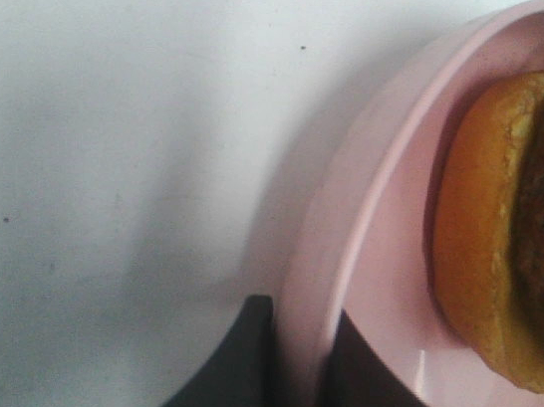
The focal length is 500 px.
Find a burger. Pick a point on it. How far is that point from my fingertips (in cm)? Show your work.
Where the fingertips would meet: pixel (290, 332), depth ~ 12.0 cm
Burger: pixel (521, 238), depth ~ 12.7 cm
Ahead = object depth - fingertip depth = 12.7 - 12.0 = 0.7 cm
Right of the fingertips ~ 5.9 cm
Down from the fingertips ~ -2.2 cm
Distance = sqrt(ahead**2 + right**2 + down**2) = sqrt(0.7**2 + 5.9**2 + (-2.2)**2) = 6.3 cm
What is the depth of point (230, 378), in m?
0.08
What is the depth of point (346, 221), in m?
0.09
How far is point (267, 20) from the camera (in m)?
0.14
